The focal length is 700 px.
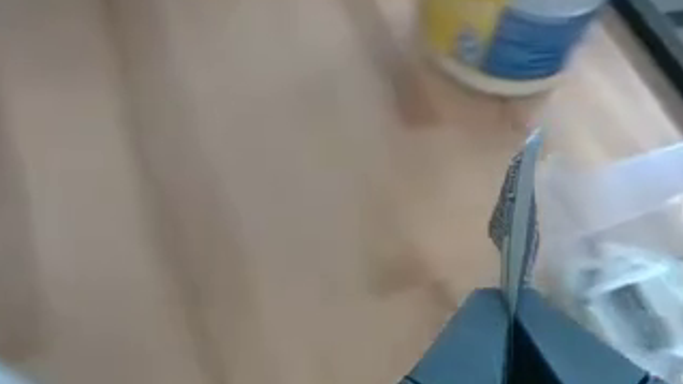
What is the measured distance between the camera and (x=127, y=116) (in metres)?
0.380

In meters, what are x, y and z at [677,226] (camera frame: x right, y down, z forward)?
(0.199, 0.020, 0.388)

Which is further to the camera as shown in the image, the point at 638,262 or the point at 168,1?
the point at 168,1

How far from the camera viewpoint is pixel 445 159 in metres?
0.396

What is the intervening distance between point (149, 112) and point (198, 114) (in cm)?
2.4

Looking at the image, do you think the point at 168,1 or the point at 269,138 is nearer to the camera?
the point at 269,138

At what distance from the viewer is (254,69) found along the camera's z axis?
41.4 centimetres

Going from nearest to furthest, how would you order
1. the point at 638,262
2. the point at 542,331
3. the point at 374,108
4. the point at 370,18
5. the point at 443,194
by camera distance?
the point at 542,331 < the point at 638,262 < the point at 443,194 < the point at 374,108 < the point at 370,18

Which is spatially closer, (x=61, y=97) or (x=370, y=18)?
(x=61, y=97)

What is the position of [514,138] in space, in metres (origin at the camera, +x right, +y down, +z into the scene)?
(0.105, -0.033, 0.413)

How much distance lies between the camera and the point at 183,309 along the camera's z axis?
32.1 centimetres

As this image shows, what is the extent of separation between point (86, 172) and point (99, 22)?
106mm

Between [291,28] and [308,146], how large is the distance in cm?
9.3

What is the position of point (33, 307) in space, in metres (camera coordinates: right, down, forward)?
(-0.126, 0.049, 0.313)

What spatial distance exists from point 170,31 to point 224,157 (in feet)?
0.315

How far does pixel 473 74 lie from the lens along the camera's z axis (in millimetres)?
418

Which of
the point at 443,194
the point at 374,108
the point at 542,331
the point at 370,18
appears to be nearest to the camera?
the point at 542,331

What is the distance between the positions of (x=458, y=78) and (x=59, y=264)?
9.46 inches

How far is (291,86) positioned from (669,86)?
264 millimetres

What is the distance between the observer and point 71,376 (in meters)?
0.298

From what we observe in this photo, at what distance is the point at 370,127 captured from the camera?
401mm

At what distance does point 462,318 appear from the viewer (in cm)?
9.2

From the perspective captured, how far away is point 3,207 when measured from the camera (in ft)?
1.115
